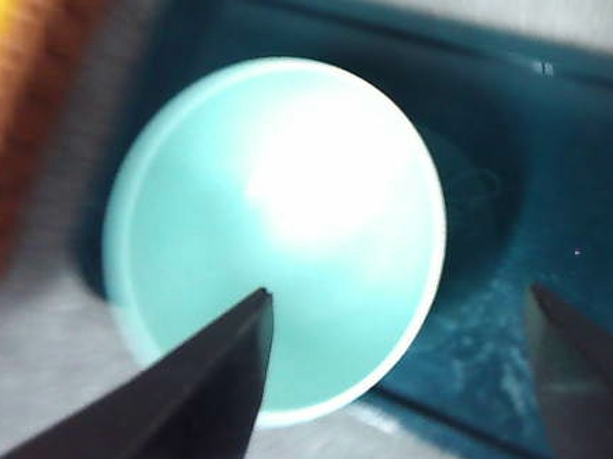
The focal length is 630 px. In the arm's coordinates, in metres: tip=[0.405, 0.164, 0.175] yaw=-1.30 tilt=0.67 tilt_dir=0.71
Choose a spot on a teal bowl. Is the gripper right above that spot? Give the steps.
Teal bowl: at (279, 177)
Where the gripper would land: (502, 307)
Offset right in the image ≈ -0.091 m
Offset up in the image ≈ 0.052 m
Image right, in the arm's axes = (cos(yaw), sin(yaw)) = (cos(-1.30), sin(-1.30)) = (0.267, -0.964)
Image up, in the arm's axes = (-sin(yaw), cos(yaw)) = (0.964, 0.267)
Move = offset right × image right + offset up × image up = -0.091 × (0.267, -0.964) + 0.052 × (0.964, 0.267) = (0.026, 0.102) m
Goal = tip + move = (0.405, 0.164) + (0.026, 0.102) = (0.431, 0.266) m
Distance to move = √(0.026² + 0.102²) = 0.105 m
Lined up (within 0.02 m)? 0.105 ≥ 0.02, so no
